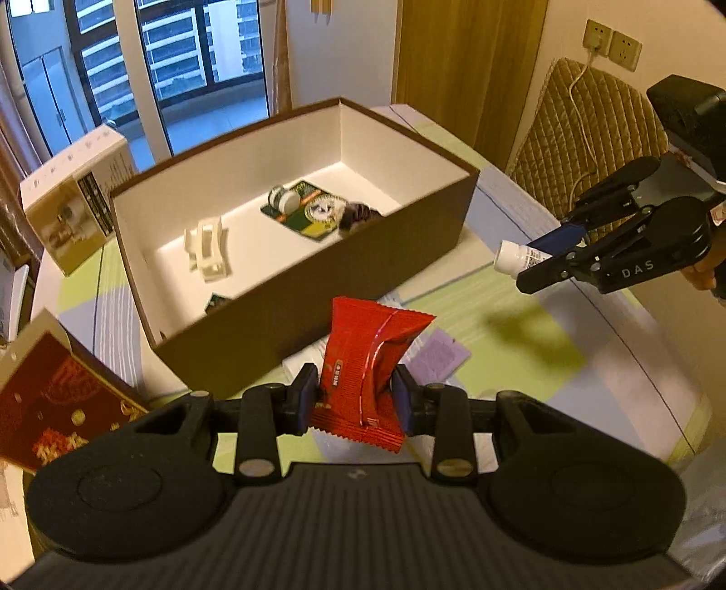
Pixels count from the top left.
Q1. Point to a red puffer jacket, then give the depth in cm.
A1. Can't see any red puffer jacket

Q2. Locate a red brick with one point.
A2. Not in the image

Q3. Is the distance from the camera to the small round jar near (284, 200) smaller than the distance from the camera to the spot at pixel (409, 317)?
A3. No

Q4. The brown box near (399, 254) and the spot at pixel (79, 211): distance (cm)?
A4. ~44.7 cm

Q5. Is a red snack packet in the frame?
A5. Yes

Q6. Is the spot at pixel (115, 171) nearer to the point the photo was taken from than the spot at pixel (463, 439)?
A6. No

